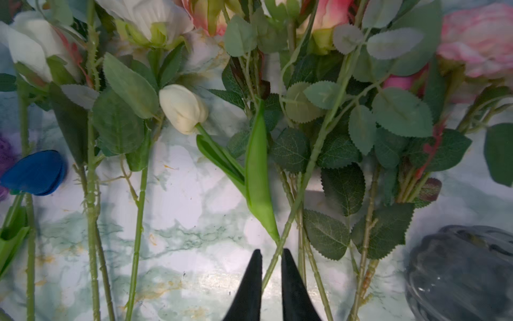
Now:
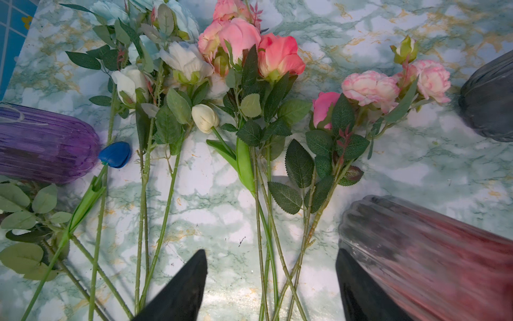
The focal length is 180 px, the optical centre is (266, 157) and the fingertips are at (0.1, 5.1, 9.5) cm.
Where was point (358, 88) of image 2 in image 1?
[473, 40]
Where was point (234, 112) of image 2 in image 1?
[242, 99]
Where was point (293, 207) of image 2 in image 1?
[337, 249]
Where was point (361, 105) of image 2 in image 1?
[473, 74]
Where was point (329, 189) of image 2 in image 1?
[403, 224]
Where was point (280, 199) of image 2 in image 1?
[317, 238]
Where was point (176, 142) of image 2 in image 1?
[138, 150]
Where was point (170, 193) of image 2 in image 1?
[138, 229]
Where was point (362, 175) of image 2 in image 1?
[440, 189]
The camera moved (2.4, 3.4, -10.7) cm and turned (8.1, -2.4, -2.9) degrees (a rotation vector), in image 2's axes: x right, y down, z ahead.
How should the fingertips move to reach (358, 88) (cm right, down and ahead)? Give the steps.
Same point in image 1: (473, 40)
Lens distortion: small
With the camera's turn undone = (473, 40) rotated by (-8.1, 2.4, 2.9) degrees = (480, 79)
Parallax in x = 480 - 358 = 122 px
Pixels from centre = 480 - 266 = 214 px
Depth = (focal length * move right - pixels from centre * move ahead) / parallax = (180 * 2.4 - 214 * (-10.7)) / 122 = (432 - (-2289.8)) / 122 = 2721.8 / 122 = 22.3 cm
Right of the camera ≈ 11.4 cm
Down from the camera ≈ -7.9 cm
Offset = (right, down, depth) - fingertips = (11.4, -7.9, 22.3) - (0.1, 5.1, 9.5) = (11.3, -13.0, 12.8) cm
If I closed now, would that point be between the fingertips? no
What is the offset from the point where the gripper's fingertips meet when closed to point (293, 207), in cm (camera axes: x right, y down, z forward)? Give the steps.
Same point in image 1: (337, 249)
Lens distortion: small
With the camera's turn undone = (337, 249) rotated by (-8.1, 2.4, 2.9) degrees = (347, 290)
Parallax in y = 290 - 207 = 83 px
Pixels from centre = 290 - 157 = 133 px
Depth = (focal length * move down - pixels from centre * move ahead) / parallax = (180 * 3.4 - 133 * (-10.7)) / 83 = (612 - (-1423.1)) / 83 = 2035.1 / 83 = 24.5 cm
Right of the camera ≈ 3.7 cm
Down from the camera ≈ 6.4 cm
Offset = (right, down, depth) - fingertips = (3.7, 6.4, 24.5) - (0.1, 5.1, 9.5) = (3.6, 1.3, 15.0) cm
If I closed now, would that point be between the fingertips? no
